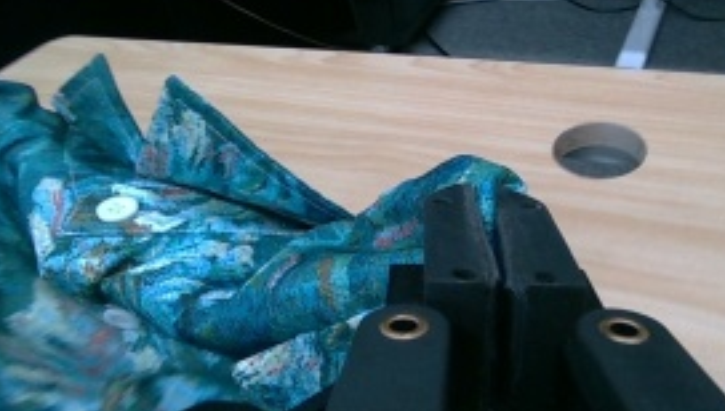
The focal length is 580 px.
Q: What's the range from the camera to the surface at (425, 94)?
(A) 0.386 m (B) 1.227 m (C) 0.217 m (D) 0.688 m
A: A
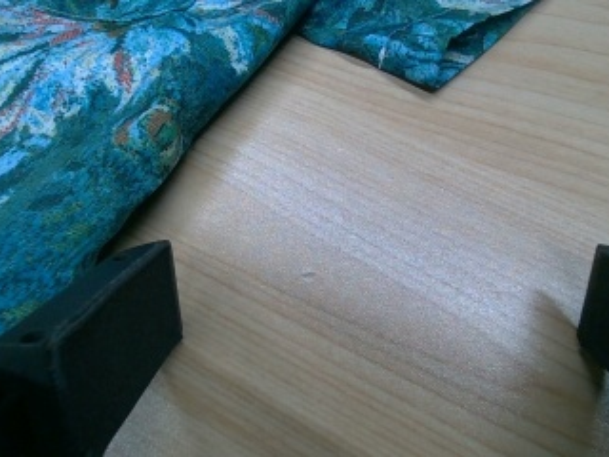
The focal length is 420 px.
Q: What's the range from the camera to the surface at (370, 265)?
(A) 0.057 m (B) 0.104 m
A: B
